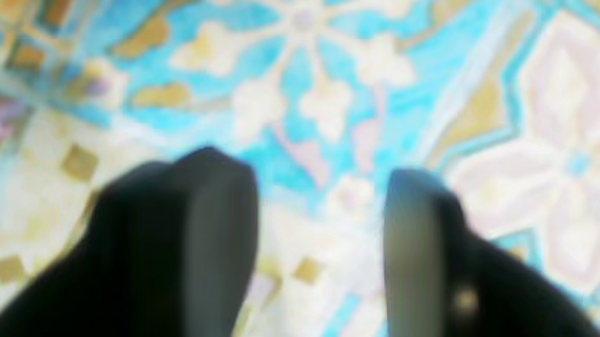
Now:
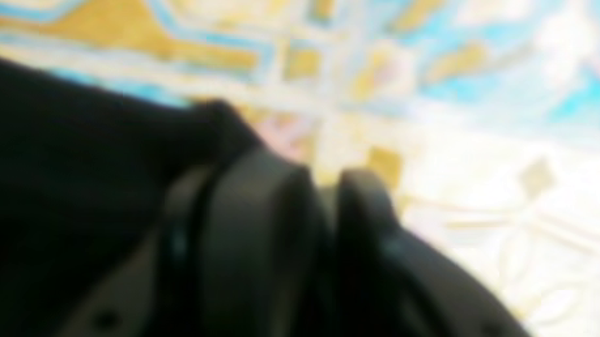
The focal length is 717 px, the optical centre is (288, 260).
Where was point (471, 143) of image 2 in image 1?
out of view
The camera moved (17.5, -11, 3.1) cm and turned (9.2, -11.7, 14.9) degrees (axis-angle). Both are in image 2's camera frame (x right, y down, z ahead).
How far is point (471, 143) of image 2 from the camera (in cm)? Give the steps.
Match in image 1: out of view, so can't triangulate
Depth ≈ 14.5 cm
